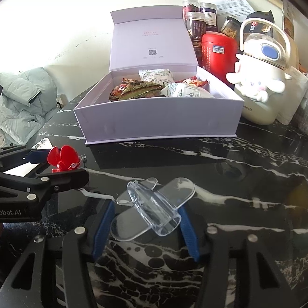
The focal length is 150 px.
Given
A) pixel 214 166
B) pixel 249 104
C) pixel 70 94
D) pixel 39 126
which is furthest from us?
pixel 70 94

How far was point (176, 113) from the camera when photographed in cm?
17.1

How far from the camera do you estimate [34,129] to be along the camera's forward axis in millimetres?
546

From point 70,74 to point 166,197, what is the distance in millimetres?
874

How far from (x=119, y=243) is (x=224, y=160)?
0.147 metres

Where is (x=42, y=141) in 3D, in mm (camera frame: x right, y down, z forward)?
(-199, -26, 206)

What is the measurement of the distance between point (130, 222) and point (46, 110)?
0.905 meters

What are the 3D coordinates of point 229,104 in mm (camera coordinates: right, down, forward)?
(95, -64, 159)

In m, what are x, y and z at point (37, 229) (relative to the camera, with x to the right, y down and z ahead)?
(-0.129, 0.082, 0.107)

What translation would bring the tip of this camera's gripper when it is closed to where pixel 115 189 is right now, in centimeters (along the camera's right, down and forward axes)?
(-3.3, -0.9, 1.8)

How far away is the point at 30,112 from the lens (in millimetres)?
556

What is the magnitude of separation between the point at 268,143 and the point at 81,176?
0.266 meters

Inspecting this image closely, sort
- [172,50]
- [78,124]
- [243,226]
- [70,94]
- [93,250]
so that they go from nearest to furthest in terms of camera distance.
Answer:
[93,250] → [243,226] → [78,124] → [172,50] → [70,94]

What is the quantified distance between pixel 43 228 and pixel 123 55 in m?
0.400

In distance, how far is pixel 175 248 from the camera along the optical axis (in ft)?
0.327

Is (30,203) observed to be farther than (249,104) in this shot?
No

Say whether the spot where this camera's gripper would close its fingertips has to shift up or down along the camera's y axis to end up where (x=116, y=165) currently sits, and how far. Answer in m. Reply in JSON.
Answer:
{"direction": "up", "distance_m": 0.032}

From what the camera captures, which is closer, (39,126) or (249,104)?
(249,104)

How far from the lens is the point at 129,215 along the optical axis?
4.25 inches

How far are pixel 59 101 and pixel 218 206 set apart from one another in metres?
1.034

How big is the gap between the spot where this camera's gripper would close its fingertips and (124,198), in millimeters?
24

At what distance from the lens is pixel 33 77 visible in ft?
1.805

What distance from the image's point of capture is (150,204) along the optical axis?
0.339 feet

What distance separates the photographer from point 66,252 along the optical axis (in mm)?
48

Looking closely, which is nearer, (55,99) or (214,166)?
(214,166)

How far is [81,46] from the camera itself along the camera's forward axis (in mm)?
518

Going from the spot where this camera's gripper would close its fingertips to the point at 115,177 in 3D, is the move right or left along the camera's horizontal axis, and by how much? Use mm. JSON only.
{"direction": "left", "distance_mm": 36}
